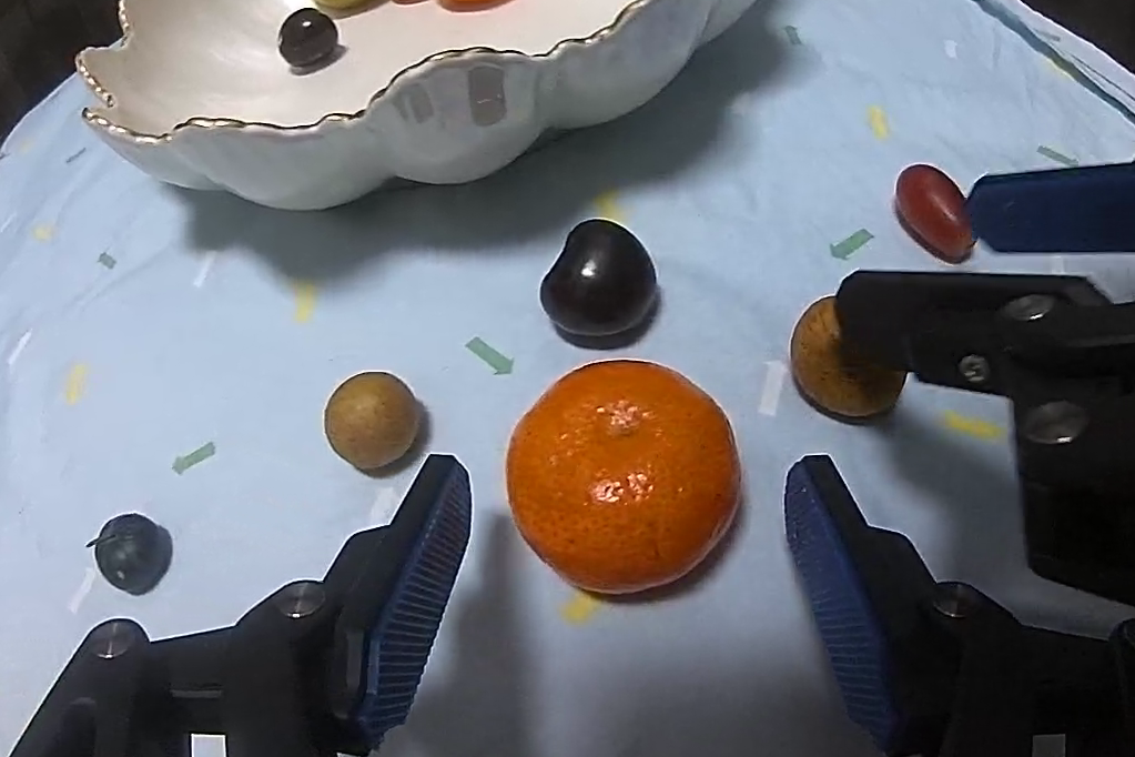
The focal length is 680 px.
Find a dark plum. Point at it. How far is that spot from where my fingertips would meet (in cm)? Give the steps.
Where the fingertips would meet: at (624, 472), depth ~ 13.1 cm
Dark plum: at (598, 280), depth ~ 15.8 cm
Ahead = object depth - fingertip depth = 15.8 - 13.1 = 2.7 cm
Right of the fingertips ~ -0.6 cm
Down from the fingertips ~ -3.8 cm
Distance = sqrt(ahead**2 + right**2 + down**2) = sqrt(2.7**2 + (-0.6)**2 + (-3.8)**2) = 4.7 cm
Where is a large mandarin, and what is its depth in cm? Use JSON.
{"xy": [622, 478], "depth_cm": 11.0}
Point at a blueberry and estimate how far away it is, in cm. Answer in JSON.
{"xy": [132, 551], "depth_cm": 12.8}
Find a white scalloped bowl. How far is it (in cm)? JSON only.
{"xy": [457, 60], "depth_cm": 13.4}
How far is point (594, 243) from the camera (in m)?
0.161
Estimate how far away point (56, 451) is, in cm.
15.6
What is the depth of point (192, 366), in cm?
17.4
